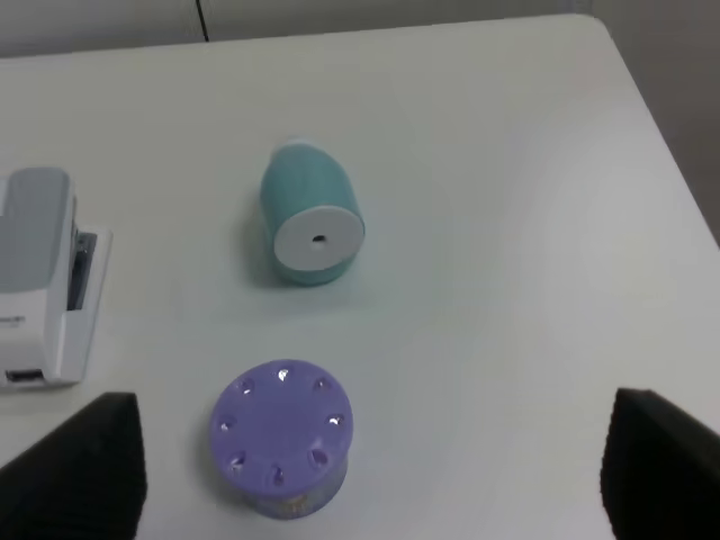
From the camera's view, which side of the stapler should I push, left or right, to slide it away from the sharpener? right
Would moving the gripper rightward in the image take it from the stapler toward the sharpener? yes
